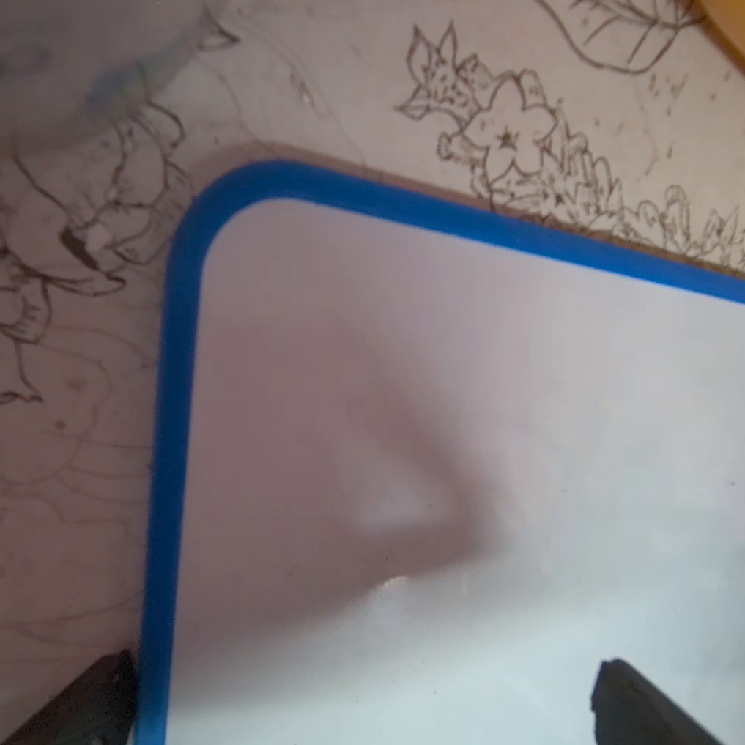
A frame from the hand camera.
What's the approach distance from the fingertips to the blue-edged whiteboard at <517, 454>?
A: 40 mm
B: 22 mm
A: 40 mm

Relative to the TCP, is the blue-edged whiteboard at <517, 454> off to the right?
A: No
B: Yes
B: Yes

In this camera frame, is the blue-edged whiteboard at <517, 454> above or below where the gripper is pointing, i.e. should it move up or down?
A: down
B: up
B: up

